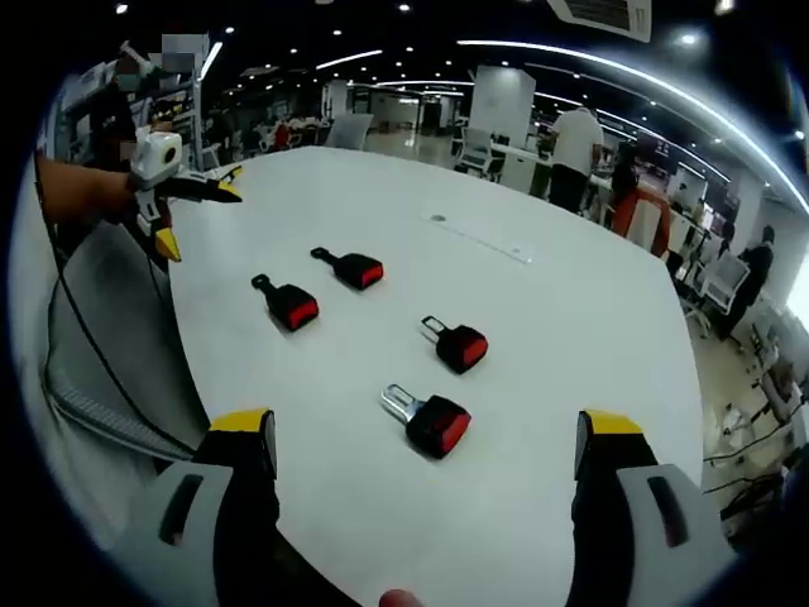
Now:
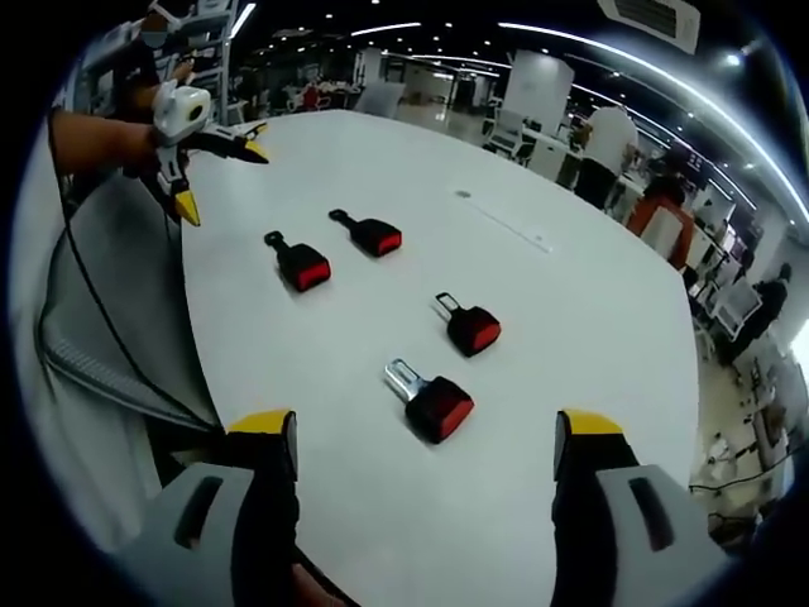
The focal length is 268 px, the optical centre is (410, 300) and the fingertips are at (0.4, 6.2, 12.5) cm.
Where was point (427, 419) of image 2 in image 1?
[428, 437]
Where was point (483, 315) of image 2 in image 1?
[469, 332]
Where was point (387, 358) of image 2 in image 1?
[382, 384]
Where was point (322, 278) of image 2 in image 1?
[312, 316]
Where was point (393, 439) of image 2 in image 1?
[395, 458]
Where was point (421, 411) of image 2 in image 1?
[420, 430]
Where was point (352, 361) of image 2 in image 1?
[348, 391]
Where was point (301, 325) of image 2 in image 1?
[295, 363]
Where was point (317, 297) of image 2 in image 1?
[308, 335]
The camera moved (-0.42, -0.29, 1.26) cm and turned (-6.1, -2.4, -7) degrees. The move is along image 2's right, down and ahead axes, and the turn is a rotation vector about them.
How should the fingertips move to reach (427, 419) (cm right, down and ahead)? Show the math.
Same point in image 1: (428, 437)
Lens distortion: too large to triangulate
Depth by eye ≈ 22.6 cm
Right of the camera ≈ 1.5 cm
Down from the camera ≈ 10.8 cm
From the fingertips = (right, down, depth) - fingertips = (1.5, 10.8, 22.6) - (0.4, 6.2, 12.5) = (1.1, 4.6, 10.1) cm
Between the fingers? no
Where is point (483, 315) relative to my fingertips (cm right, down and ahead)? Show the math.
Same point in image 1: (469, 332)
Lens distortion: small
Without the rotation = (469, 332) rotated by (6.1, 2.4, 7) degrees = (478, 311)
Parallax in x = 478 - 483 = -5 px, too small to triangulate
Depth by eye ≈ 31.8 cm
Right of the camera = (x - centre x) * depth / focal length = (483 - 410) * 31.8 / 268 = 8.7 cm
Down from the camera = (y - centre y) * depth / focal length = (315 - 300) * 31.8 / 268 = 1.8 cm
From the fingertips = (right, down, depth) - fingertips = (8.7, 1.8, 31.8) - (0.4, 6.2, 12.5) = (8.3, -4.4, 19.3) cm
Between the fingers? no
